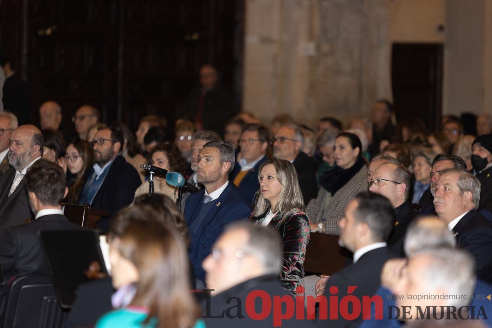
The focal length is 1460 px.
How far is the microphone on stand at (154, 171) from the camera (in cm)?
1171.0
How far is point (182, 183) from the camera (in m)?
11.325
